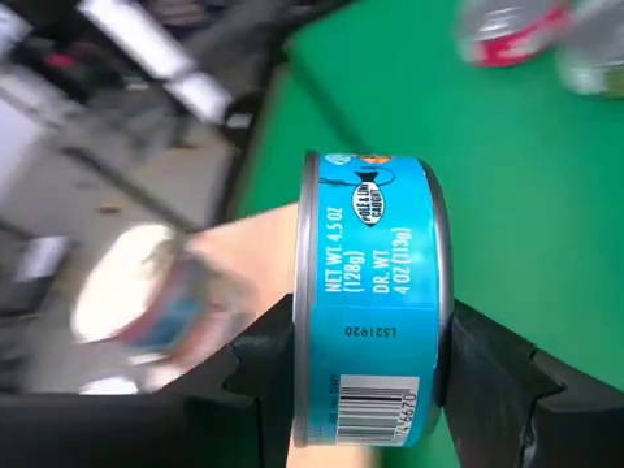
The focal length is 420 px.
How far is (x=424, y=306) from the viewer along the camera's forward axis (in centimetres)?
8.7

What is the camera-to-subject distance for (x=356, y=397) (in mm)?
92

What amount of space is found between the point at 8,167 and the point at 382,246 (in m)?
4.201

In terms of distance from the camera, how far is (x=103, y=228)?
2.616 m

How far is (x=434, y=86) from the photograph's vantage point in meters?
0.389

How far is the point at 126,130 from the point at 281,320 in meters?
3.550

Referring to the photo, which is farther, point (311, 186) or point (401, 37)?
point (401, 37)

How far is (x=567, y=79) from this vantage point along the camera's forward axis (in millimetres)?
307

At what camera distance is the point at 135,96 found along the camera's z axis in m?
3.391

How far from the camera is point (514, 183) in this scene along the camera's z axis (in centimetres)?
29.1

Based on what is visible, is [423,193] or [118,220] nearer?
[423,193]

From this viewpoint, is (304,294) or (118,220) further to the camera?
(118,220)

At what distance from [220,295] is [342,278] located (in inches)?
8.68

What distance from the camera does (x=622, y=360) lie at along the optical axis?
20.4cm

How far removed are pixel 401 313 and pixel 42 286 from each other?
3.042 m

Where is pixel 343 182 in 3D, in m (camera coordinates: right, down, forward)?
(0.008, -0.012, 0.101)

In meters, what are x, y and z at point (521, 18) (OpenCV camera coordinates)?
(0.166, -0.170, 0.324)
